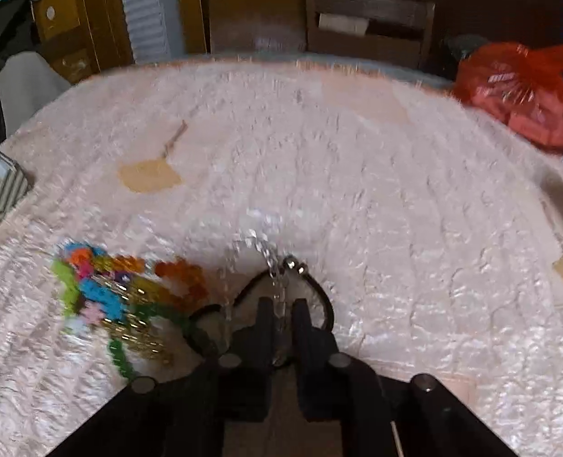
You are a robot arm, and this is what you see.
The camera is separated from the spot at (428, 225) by 17.2 centimetres.
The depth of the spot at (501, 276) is 14.2 centimetres.
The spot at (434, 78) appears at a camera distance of 41.2 centimetres.
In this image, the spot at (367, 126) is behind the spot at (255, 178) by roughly 5.3 centimetres.
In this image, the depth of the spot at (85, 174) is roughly 22.0 centimetres.
